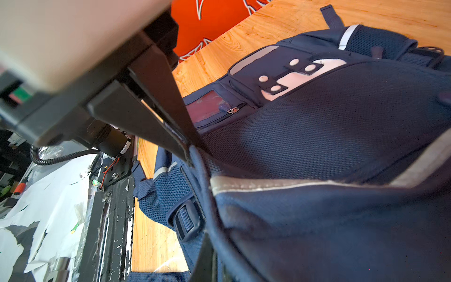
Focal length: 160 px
- How far off is the buckle at (188, 217) from the hand's fingertips? In m, please.
- 0.093 meters
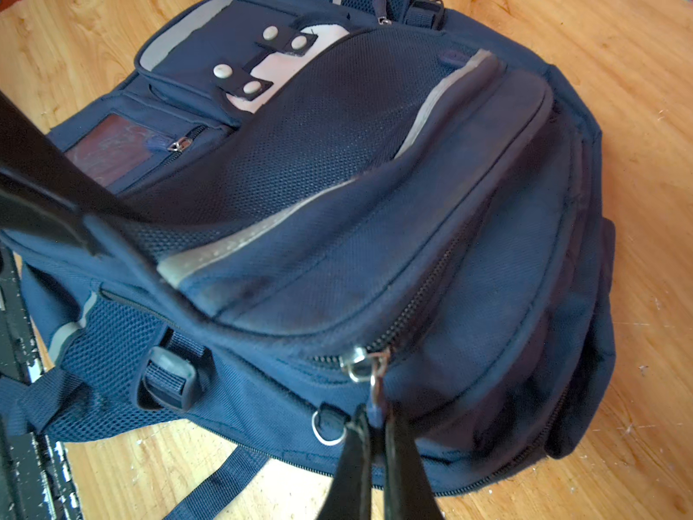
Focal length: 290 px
- How far off is the zip slider at (184, 141) from the hand's fingertips? In m, please.
- 0.214 meters
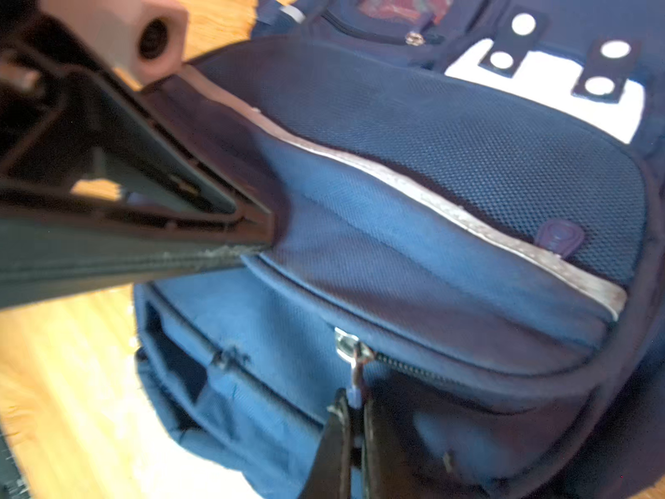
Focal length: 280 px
- How far off is the zip slider at (354, 352) from the hand's fingertips? In m, please.
- 0.020 meters
